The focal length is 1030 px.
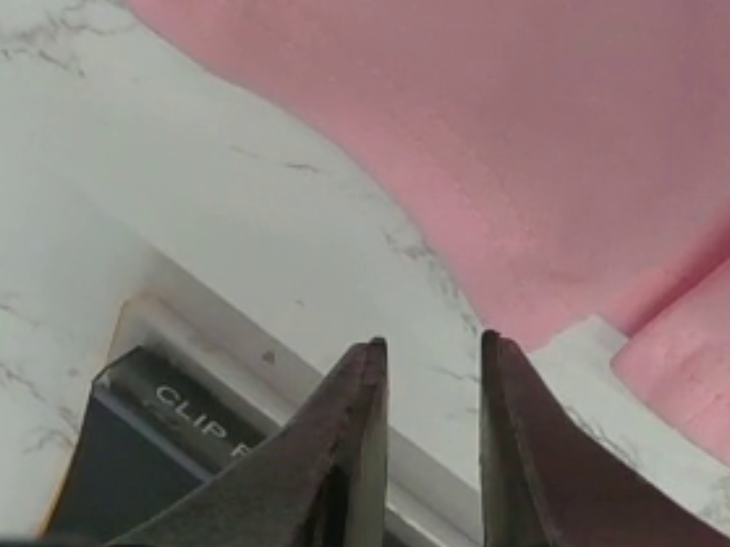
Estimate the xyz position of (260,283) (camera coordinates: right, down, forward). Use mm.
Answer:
(-25, 2, 249)

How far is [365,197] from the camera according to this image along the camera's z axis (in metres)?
0.222

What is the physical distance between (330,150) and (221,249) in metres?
0.044

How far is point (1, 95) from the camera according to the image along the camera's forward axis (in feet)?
0.840

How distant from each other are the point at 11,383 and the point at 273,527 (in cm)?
25.1

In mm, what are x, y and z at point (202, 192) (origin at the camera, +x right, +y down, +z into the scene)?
(-37, -19, 243)

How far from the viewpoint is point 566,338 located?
21.6cm

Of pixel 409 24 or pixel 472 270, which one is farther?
pixel 472 270

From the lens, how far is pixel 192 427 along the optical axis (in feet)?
0.779

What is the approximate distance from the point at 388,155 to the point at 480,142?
21mm

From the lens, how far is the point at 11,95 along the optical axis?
25.5 centimetres

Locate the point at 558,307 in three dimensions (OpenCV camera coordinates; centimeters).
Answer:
(4.0, 0.7, 20.9)

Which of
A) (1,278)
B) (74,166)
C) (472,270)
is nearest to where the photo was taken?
(472,270)

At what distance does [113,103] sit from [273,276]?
0.179 ft

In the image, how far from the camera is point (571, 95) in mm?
185

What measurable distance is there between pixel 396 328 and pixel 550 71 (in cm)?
7.6

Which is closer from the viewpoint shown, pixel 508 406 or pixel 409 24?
pixel 508 406

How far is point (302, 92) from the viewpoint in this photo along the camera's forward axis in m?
0.213

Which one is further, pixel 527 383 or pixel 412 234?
pixel 412 234

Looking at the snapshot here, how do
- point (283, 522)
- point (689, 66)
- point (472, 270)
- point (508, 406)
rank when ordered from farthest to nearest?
point (472, 270) > point (689, 66) > point (508, 406) > point (283, 522)

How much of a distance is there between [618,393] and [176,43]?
0.118m

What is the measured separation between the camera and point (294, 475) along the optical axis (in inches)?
3.74

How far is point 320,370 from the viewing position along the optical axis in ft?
0.835
